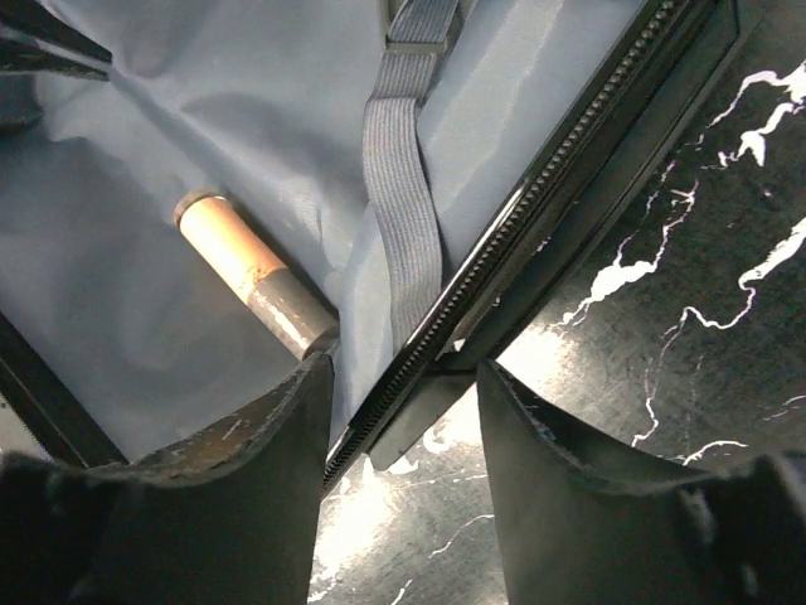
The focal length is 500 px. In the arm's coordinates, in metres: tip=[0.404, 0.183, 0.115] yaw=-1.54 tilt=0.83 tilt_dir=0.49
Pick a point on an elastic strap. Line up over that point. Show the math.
Elastic strap: pixel (403, 189)
Going straight down, the gripper lands at: (402, 372)
Error right in the picture ≈ -0.019 m
Error up in the picture ≈ 0.058 m
Picture right, in the arm's axes = (cos(yaw), sin(yaw)) = (cos(-1.54), sin(-1.54)) = (0.031, -1.000)
Picture up, in the arm's axes = (-sin(yaw), cos(yaw)) = (1.000, 0.031)
Move = error right × picture right + error up × picture up = -0.019 × (0.031, -1.000) + 0.058 × (1.000, 0.031) = (0.057, 0.021) m
Target = tip + move = (0.404, 0.183) + (0.057, 0.021) = (0.461, 0.204) m
Length of the move = √(0.057² + 0.021²) = 0.061 m
Lined up to begin with (within 0.02 m)? 0.061 ≥ 0.02, so no
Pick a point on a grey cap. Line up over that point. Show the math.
Grey cap: pixel (292, 314)
Going straight down, the gripper lands at: (402, 372)
Error right in the picture ≈ -0.101 m
Error up in the picture ≈ 0.000 m
Picture right, in the arm's axes = (cos(yaw), sin(yaw)) = (cos(-1.54), sin(-1.54)) = (0.031, -1.000)
Picture up, in the arm's axes = (-sin(yaw), cos(yaw)) = (1.000, 0.031)
Move = error right × picture right + error up × picture up = -0.101 × (0.031, -1.000) + 0.000 × (1.000, 0.031) = (-0.003, 0.101) m
Target = tip + move = (0.404, 0.183) + (-0.003, 0.101) = (0.401, 0.284) m
Length of the move = √((-0.003)² + 0.101²) = 0.101 m
Lined up to begin with (within 0.02 m)? 0.101 ≥ 0.02, so no
